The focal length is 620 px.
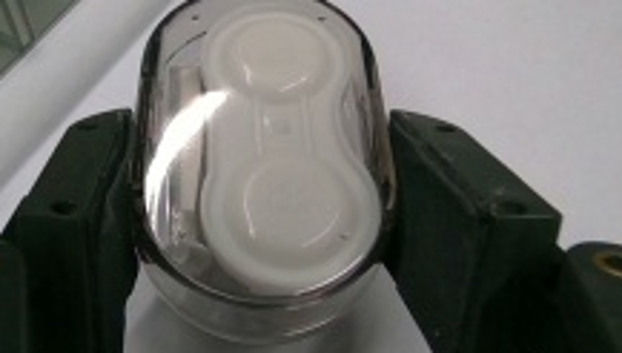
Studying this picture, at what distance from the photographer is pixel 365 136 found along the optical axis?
95 mm

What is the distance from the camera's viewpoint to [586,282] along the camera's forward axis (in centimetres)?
7.1

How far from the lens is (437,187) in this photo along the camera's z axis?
8.5 cm

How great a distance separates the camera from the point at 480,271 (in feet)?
0.252

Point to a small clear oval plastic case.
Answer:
(262, 162)

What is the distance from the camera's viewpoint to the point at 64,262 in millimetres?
69

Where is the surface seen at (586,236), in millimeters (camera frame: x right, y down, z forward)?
(54, 12, 134)

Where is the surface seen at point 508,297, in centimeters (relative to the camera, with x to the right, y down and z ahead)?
(2.3, 1.4, 7.8)

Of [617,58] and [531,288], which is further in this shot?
[617,58]

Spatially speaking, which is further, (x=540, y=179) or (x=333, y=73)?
(x=540, y=179)

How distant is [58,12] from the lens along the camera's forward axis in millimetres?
147

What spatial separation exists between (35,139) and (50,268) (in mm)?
71

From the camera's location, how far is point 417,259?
0.298 ft

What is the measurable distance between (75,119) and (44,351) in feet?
0.242

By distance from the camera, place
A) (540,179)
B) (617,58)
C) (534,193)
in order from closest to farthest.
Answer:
(534,193) < (540,179) < (617,58)

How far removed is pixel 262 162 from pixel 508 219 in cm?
3.2

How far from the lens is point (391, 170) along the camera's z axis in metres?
0.096

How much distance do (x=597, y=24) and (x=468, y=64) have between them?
0.123 feet
